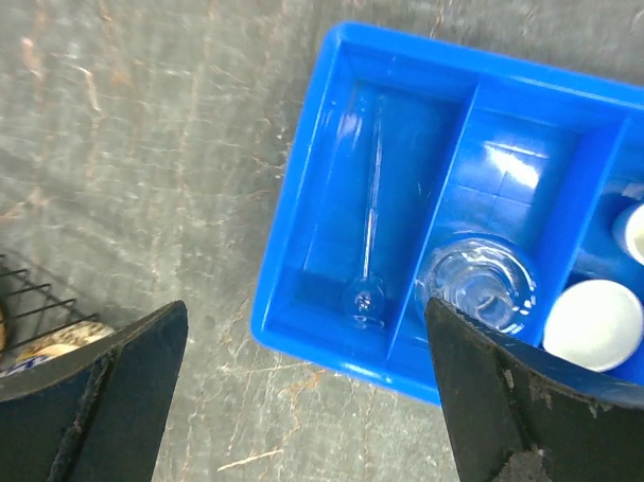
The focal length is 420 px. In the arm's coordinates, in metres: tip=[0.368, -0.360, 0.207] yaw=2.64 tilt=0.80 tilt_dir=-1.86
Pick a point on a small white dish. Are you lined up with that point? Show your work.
Small white dish: pixel (595, 320)
Where the gripper would land, going straight down: (360, 256)
Gap right in the image ≈ 0.161 m
Gap up in the image ≈ -0.040 m
Image right, in the arm's axes = (cos(yaw), sin(yaw)) = (cos(2.64), sin(2.64)) = (-0.877, 0.481)
Image up, in the arm's axes = (-sin(yaw), cos(yaw)) = (-0.481, -0.877)
Move = gap right × image right + gap up × image up = 0.161 × (-0.877, 0.481) + (-0.040) × (-0.481, -0.877) = (-0.122, 0.113) m
Target = tip + move = (0.368, -0.360) + (-0.122, 0.113) = (0.246, -0.247) m
Distance to move = √((-0.122)² + 0.113²) = 0.166 m
Lined up (within 0.02 m)? 0.166 ≥ 0.02, so no
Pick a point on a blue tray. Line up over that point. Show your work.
Blue tray: pixel (518, 150)
Where the gripper would land, going straight down: (360, 256)
Gap right in the image ≈ 0.112 m
Gap up in the image ≈ 0.076 m
Image right, in the arm's axes = (cos(yaw), sin(yaw)) = (cos(2.64), sin(2.64)) = (-0.877, 0.481)
Image up, in the arm's axes = (-sin(yaw), cos(yaw)) = (-0.481, -0.877)
Move = gap right × image right + gap up × image up = 0.112 × (-0.877, 0.481) + 0.076 × (-0.481, -0.877) = (-0.135, -0.013) m
Target = tip + move = (0.368, -0.360) + (-0.135, -0.013) = (0.233, -0.373) m
Distance to move = √((-0.135)² + (-0.013)²) = 0.136 m
Lined up already (within 0.02 m)? 0.136 ≥ 0.02, so no
